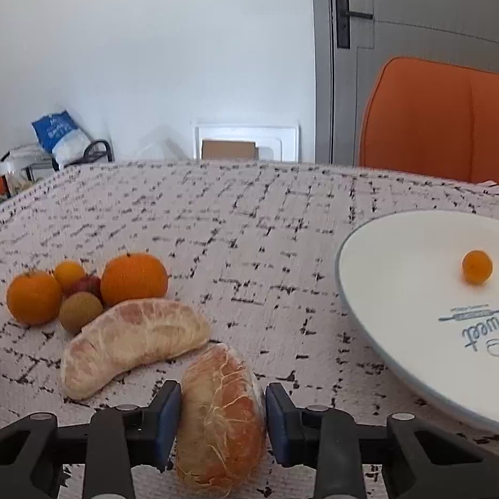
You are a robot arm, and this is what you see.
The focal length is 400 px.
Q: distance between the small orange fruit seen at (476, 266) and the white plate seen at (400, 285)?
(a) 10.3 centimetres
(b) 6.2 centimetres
(b) 6.2 centimetres
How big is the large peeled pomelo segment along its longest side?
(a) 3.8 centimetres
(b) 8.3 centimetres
(b) 8.3 centimetres
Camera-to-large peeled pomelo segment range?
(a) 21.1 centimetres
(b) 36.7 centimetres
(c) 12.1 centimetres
(a) 21.1 centimetres
